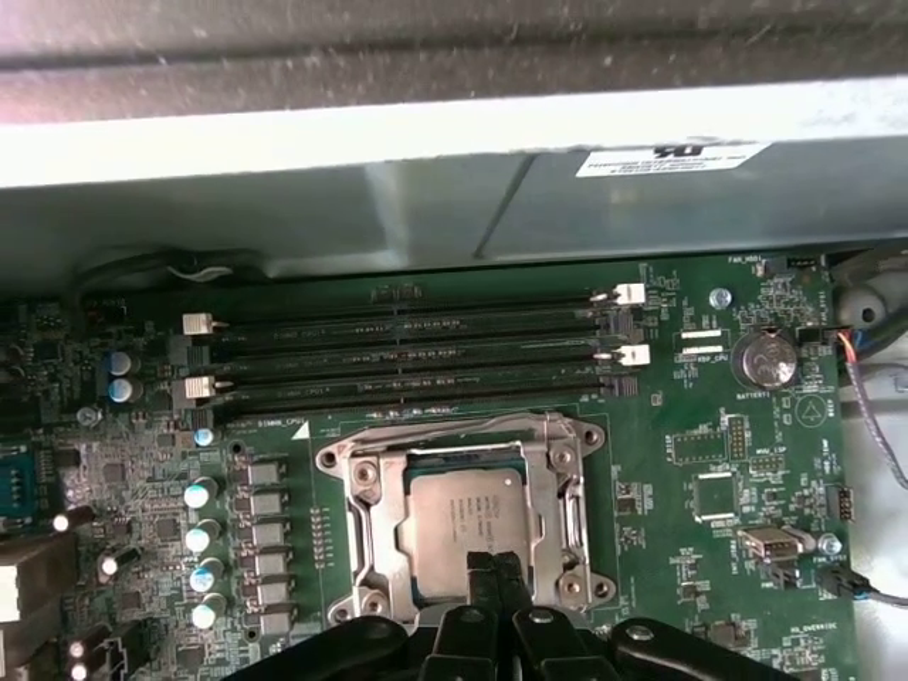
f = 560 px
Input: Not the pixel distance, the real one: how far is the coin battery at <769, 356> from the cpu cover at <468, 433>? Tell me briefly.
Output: ~11.2cm
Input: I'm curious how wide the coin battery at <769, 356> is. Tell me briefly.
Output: Just about 2.3cm.
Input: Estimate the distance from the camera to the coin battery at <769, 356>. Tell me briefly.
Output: Estimated at 20.2cm.
